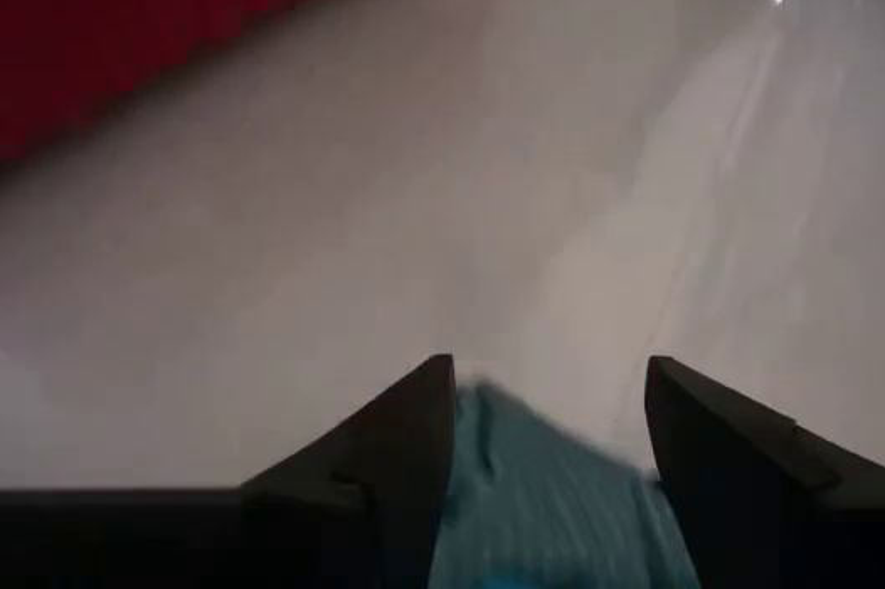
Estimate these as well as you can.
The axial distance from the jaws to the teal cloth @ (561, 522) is 7 centimeters.
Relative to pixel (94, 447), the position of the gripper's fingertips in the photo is higher.
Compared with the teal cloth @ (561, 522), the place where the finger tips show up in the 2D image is higher.
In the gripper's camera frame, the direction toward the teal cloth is down.
